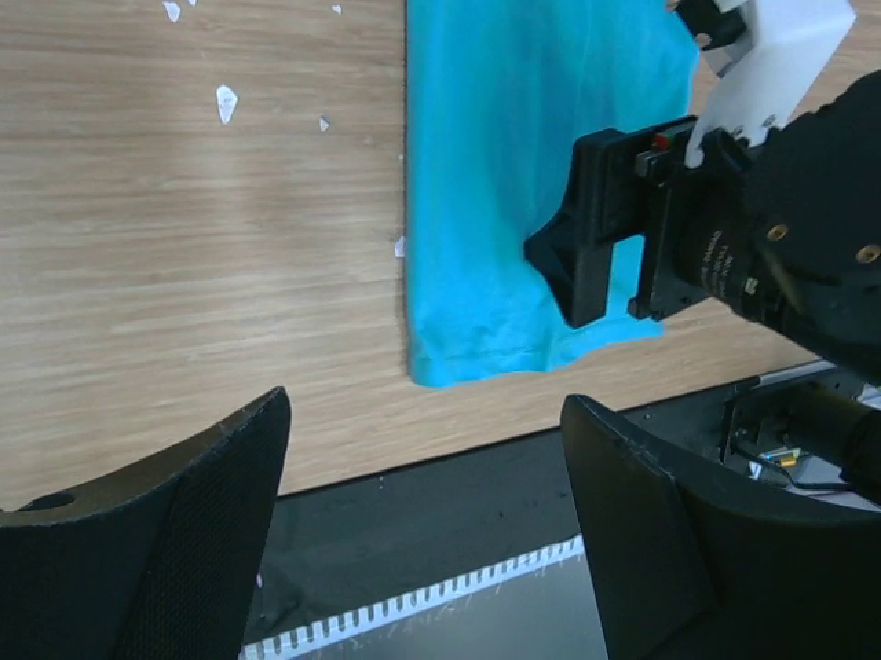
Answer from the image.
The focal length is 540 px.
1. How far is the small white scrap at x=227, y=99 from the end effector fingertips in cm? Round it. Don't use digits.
Nineteen centimetres
